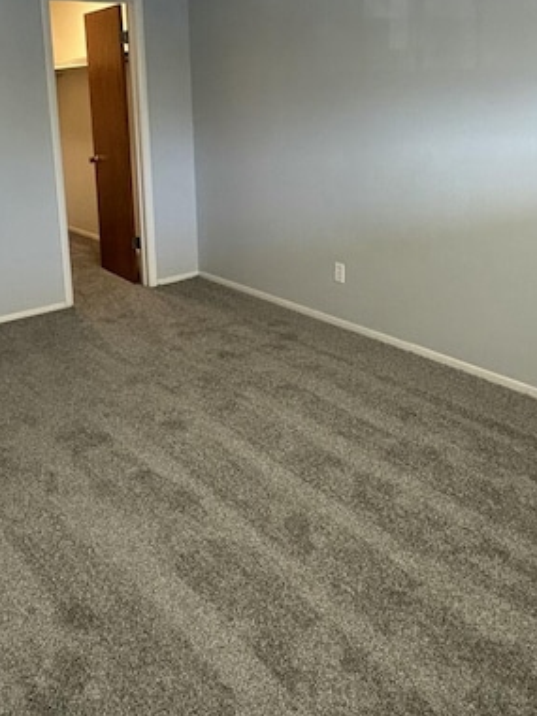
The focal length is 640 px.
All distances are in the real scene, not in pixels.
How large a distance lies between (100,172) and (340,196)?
2.15m

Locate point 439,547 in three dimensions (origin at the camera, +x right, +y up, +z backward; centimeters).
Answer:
(52, -56, -232)

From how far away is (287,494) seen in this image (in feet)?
8.34

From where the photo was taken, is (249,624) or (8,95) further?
(8,95)

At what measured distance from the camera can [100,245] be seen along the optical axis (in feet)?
17.4

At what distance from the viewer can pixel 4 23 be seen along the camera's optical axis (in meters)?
3.42

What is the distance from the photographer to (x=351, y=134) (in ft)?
11.7

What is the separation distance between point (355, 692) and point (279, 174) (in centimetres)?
301

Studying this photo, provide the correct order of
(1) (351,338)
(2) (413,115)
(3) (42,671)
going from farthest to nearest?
(1) (351,338) → (2) (413,115) → (3) (42,671)

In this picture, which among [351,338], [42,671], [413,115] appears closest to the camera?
[42,671]

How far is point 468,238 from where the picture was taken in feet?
10.6

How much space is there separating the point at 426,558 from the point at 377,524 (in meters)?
0.20

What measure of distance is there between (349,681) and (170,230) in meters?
3.51

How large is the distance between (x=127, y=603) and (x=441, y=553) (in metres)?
1.00

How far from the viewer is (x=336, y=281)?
13.1 ft

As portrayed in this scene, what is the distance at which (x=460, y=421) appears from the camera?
9.96ft

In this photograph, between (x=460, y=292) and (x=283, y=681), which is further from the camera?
(x=460, y=292)

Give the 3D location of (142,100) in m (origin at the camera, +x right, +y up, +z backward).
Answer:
(-0.90, 1.84, -4.21)

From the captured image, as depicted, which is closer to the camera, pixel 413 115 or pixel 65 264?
pixel 413 115

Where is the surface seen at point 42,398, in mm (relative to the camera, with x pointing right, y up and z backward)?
(-1122, -163, -3152)

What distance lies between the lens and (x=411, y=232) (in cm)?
347

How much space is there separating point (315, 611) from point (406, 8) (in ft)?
8.90

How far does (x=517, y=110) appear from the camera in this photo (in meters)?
2.84
